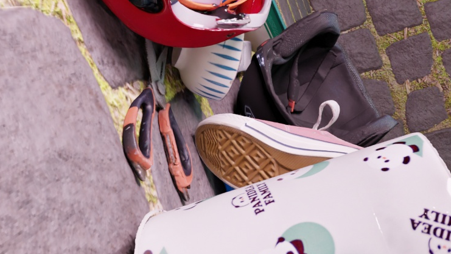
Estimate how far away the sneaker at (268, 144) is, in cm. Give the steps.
Edges: (200, 157), (339, 113)
Physical size across the view ≈ 17.3 cm
Apparent size = √((339 - 200)² + (157 - 113)²) = 146 px
Focal length ≈ 560 px
Depth = focal length × physical size / apparent size = 560 × 17.3 / 146 = 66.4 cm
